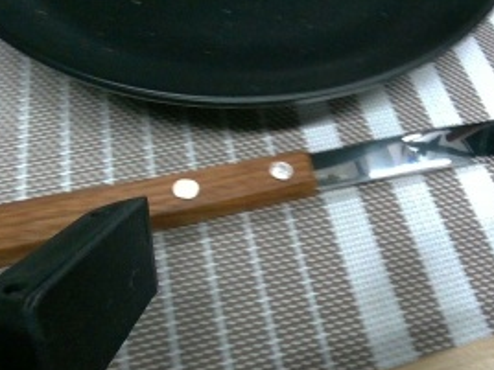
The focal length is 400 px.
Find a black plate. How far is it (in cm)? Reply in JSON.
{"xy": [233, 35], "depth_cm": 14.1}
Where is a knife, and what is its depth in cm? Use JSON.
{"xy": [257, 175], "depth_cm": 11.6}
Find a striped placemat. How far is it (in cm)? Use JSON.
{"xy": [360, 284], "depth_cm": 11.5}
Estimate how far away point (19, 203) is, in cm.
10.6
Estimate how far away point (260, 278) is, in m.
0.114
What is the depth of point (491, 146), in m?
0.136
